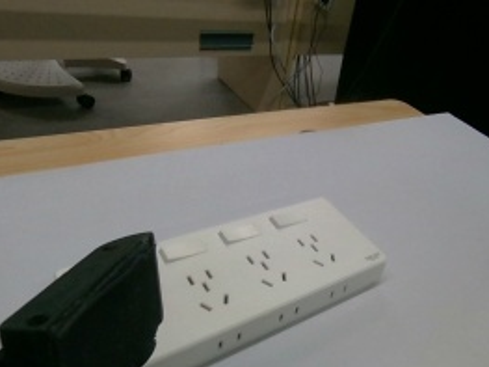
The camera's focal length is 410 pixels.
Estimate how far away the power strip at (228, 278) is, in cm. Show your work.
Actual size ~ 8.8 cm
Edge pixels: (206, 230), (258, 340)
Size in pixels = sqrt((258 - 206)**2 + (340 - 230)**2) = 122 px
Distance from the camera = focal length * actual size / size in pixels = 410 * 8.8 / 122 = 29.6 cm
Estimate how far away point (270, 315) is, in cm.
25.8
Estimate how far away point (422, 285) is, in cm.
33.3
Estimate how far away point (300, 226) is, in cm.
32.1
